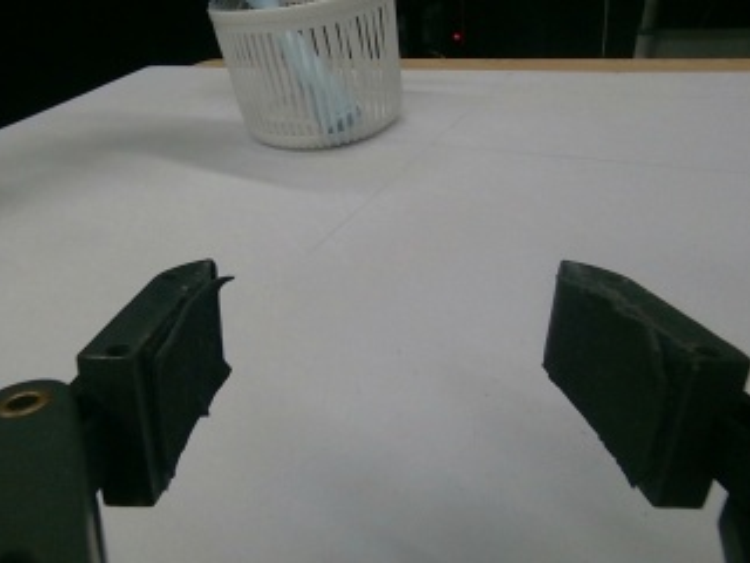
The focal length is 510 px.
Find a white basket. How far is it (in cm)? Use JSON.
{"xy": [312, 52], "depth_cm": 31.6}
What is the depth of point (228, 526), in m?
0.150
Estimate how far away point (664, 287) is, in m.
0.196
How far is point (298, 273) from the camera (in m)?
0.246
